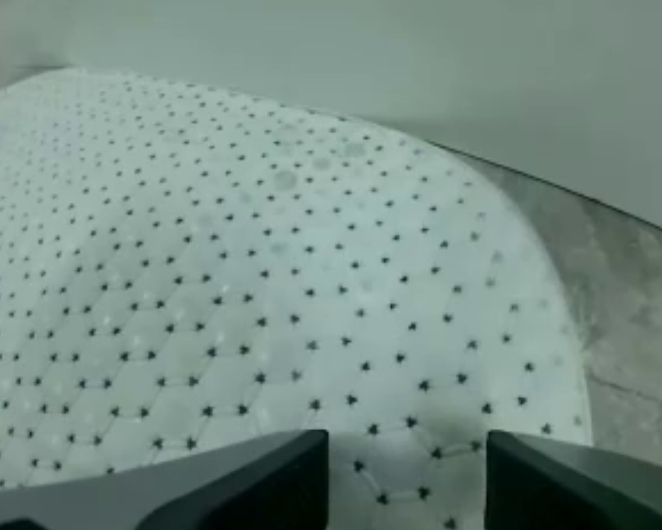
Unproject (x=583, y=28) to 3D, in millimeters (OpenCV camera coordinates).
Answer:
(124, -124, 126)

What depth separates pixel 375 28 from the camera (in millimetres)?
175

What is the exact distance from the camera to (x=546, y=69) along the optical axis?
0.492 feet

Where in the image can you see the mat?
(204, 300)

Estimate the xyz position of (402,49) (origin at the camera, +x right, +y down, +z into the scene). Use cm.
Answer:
(3.8, -12.5, 17.8)

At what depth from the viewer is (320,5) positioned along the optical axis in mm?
177

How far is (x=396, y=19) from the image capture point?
0.547 feet

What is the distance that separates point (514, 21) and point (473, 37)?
0.079ft

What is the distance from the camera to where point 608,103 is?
0.145 m

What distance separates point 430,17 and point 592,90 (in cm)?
10.0

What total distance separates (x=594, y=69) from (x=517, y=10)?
54mm

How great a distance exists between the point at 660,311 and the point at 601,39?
0.533 ft

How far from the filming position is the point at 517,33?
14.4 centimetres

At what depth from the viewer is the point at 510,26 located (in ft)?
0.470

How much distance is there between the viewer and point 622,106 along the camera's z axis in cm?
14.2
